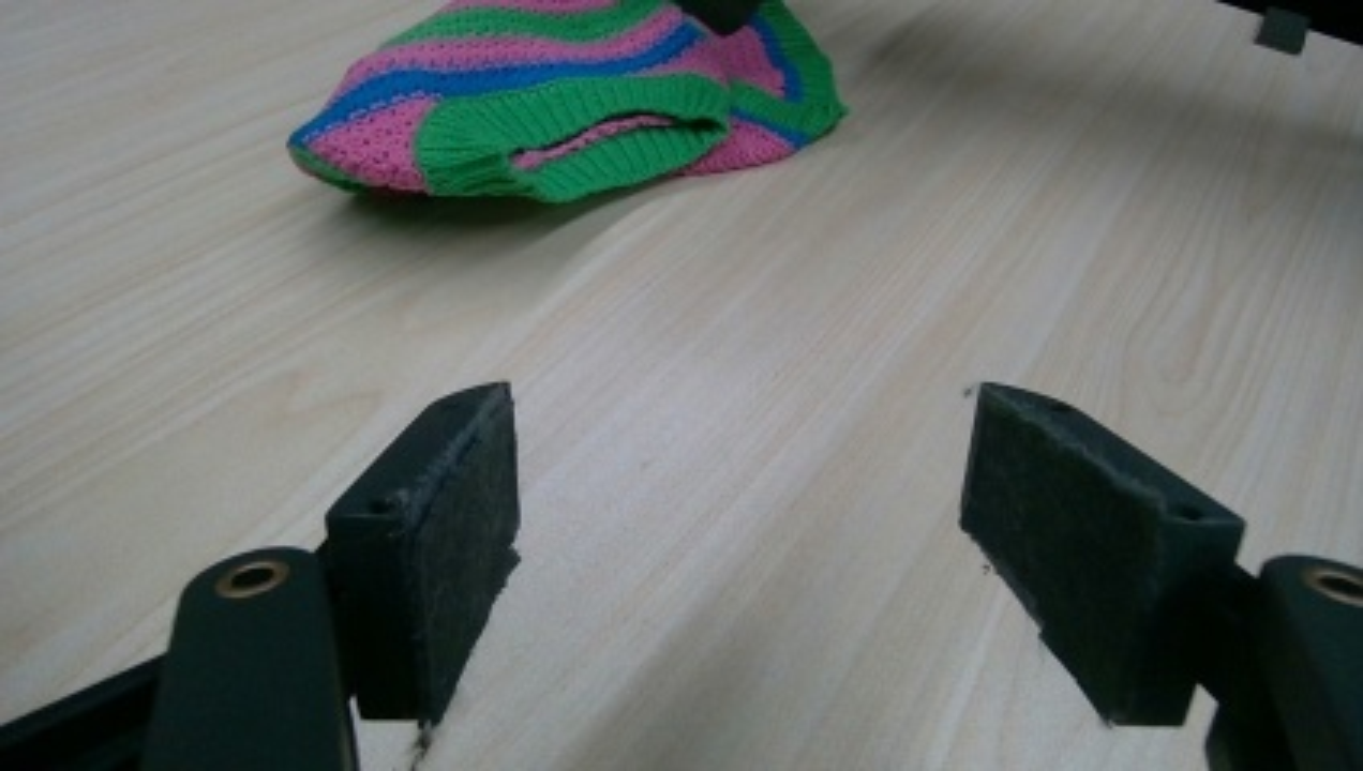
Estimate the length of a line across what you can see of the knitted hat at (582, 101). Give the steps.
Actual size ≈ 18.1 cm
Edges: (329, 101), (837, 101)
Apparent size = 837 - 329 = 508 px
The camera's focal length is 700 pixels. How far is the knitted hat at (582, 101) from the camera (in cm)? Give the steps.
Distance = focal length * actual size / apparent size = 700 * 18.1 / 508 = 24.9 cm
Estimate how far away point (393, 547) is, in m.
0.066
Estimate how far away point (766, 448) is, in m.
0.179
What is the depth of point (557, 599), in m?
0.152
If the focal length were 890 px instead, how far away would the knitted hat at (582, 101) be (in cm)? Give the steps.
Distance = focal length * actual size / apparent size = 890 * 18.1 / 508 = 31.7 cm
